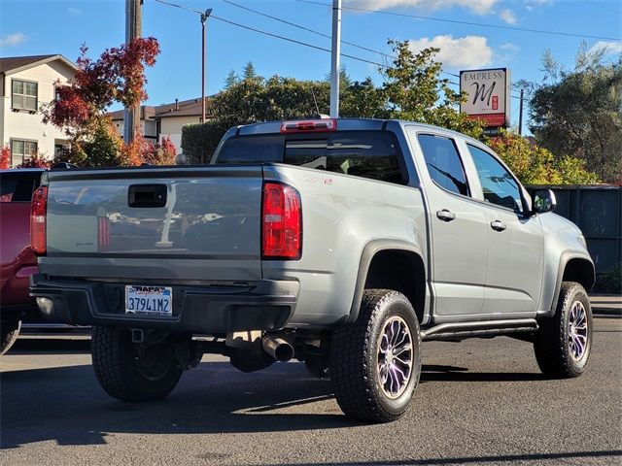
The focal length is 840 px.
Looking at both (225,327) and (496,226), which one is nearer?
(225,327)

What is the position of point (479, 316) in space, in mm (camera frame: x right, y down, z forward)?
(1321, 651, 6547)

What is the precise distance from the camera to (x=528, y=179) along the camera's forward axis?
20250 millimetres

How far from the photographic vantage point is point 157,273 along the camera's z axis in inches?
198

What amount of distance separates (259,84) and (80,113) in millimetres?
31042

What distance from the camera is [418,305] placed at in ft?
19.5

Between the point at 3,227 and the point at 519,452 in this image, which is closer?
the point at 519,452

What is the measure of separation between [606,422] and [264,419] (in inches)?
90.4

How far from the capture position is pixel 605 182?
34281 millimetres

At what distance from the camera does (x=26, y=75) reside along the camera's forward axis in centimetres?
3812

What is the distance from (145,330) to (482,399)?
264 centimetres

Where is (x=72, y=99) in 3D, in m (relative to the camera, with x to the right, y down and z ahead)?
(-4.29, -2.40, 15.03)

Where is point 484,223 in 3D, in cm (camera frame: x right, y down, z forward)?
(135, -7, 652)

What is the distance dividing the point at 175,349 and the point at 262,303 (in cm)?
168

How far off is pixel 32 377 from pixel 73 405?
1.44 metres

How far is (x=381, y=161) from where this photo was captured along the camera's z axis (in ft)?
20.7

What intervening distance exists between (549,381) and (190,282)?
3.77 m

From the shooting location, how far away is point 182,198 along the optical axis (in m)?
4.99

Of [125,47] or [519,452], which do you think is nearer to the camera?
[519,452]

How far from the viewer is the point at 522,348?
9500 mm

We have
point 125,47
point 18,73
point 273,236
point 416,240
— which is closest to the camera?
point 273,236

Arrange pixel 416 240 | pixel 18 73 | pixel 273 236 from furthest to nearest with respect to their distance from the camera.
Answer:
pixel 18 73, pixel 416 240, pixel 273 236

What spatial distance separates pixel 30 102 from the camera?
3850 centimetres
